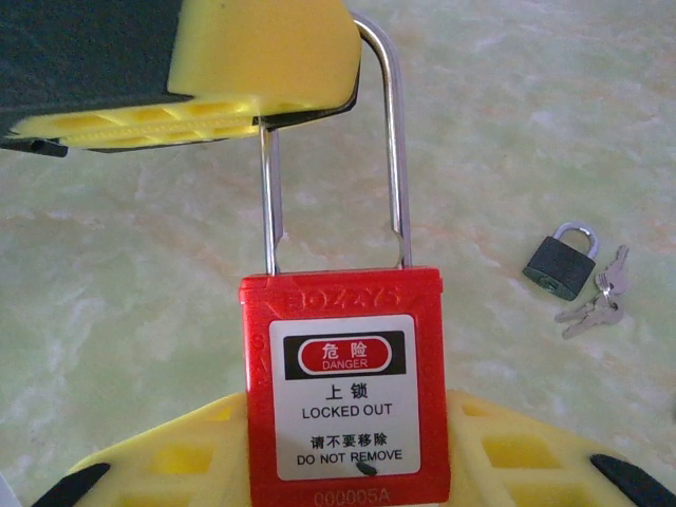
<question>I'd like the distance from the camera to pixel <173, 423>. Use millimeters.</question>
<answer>73</answer>
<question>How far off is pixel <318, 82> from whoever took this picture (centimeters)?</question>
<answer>8</answer>
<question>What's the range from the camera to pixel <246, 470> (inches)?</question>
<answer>3</answer>
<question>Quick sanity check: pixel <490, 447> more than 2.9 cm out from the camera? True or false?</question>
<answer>True</answer>
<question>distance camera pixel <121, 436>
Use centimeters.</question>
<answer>21</answer>
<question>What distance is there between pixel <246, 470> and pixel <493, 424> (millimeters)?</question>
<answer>44</answer>
